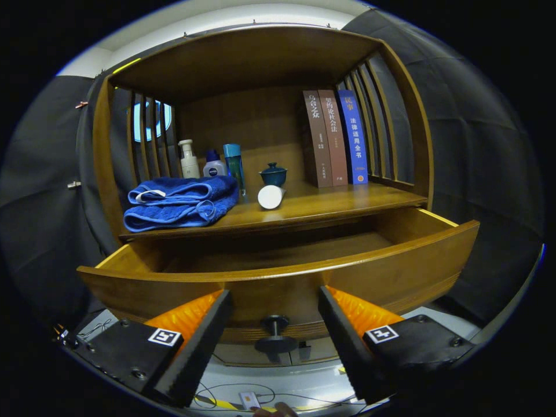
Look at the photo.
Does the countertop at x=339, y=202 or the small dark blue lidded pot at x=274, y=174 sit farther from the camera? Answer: The small dark blue lidded pot.
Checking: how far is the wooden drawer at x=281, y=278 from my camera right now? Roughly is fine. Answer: Roughly 0.14 meters.
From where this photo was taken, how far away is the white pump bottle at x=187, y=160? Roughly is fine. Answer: Roughly 0.42 meters.
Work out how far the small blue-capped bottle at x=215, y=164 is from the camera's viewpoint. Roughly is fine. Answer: Roughly 0.45 meters.
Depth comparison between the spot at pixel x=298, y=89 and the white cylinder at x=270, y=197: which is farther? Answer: The spot at pixel x=298, y=89.
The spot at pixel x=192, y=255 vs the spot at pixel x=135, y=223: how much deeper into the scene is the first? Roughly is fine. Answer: Roughly 0.14 meters.
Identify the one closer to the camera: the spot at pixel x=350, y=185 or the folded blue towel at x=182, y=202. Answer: The folded blue towel at x=182, y=202.
